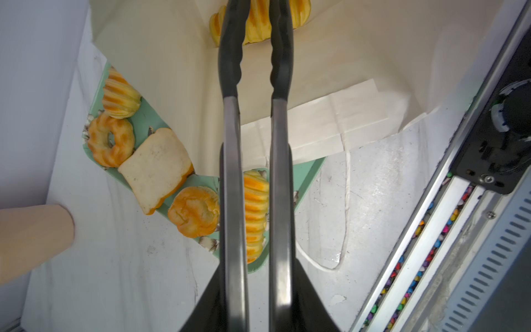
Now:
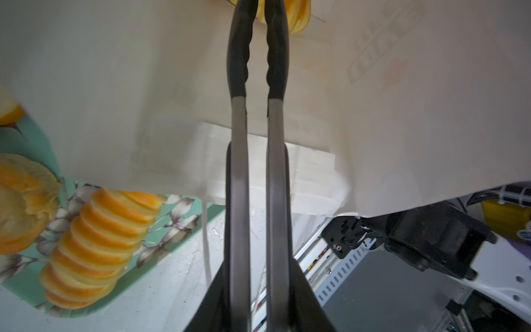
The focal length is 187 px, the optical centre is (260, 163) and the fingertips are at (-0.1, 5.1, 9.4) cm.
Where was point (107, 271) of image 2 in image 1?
[252, 236]
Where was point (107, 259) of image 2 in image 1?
[249, 228]
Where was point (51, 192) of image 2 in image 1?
[215, 198]
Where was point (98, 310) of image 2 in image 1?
[258, 269]
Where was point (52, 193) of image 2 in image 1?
[215, 199]
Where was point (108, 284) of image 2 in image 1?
[256, 246]
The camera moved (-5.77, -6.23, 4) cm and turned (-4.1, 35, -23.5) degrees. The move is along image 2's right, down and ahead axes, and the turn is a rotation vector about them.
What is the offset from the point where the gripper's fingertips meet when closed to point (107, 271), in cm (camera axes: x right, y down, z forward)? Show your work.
In image 1: (252, 236)
Lens distortion: small
With the camera's turn undone = (252, 236) rotated by (4.1, -35, 23.5) degrees = (84, 201)
Parallax in y = 201 − 271 = -70 px
Pixels from centre = 201 − 163 = 38 px
Depth = (focal length × move down − pixels from centre × move ahead) ÷ parallax = (187 × (-6.23) − 38 × 4) ÷ (-70) = (-1165.01 − 152) ÷ (-70) = -1317.01 ÷ (-70) = 18.8 cm
Right of the camera ≈ -15.4 cm
Down from the camera ≈ 10.1 cm
From the fingertips = (right, down, depth) − fingertips = (-15.4, 10.1, 18.8) − (-0.1, 5.1, 9.4) = (-15.3, 5.0, 9.4) cm
If I closed now, would that point be between the fingertips? no
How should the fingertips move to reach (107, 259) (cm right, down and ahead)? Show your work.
In image 1: (249, 228)
Lens distortion: small
With the camera's turn undone = (249, 228) rotated by (4.1, -35, 23.5) degrees = (84, 191)
Parallax in y = 191 − 259 = -68 px
Pixels from centre = 191 − 163 = 28 px
Depth = (focal length × move down − pixels from centre × move ahead) ÷ parallax = (187 × (-6.23) − 28 × 4) ÷ (-68) = (-1165.01 − 112) ÷ (-68) = -1277.01 ÷ (-68) = 18.8 cm
Right of the camera ≈ -15.4 cm
Down from the camera ≈ 9.0 cm
From the fingertips = (right, down, depth) − fingertips = (-15.4, 9.0, 18.8) − (-0.1, 5.1, 9.4) = (-15.3, 3.9, 9.4) cm
If I closed now, would that point be between the fingertips? no
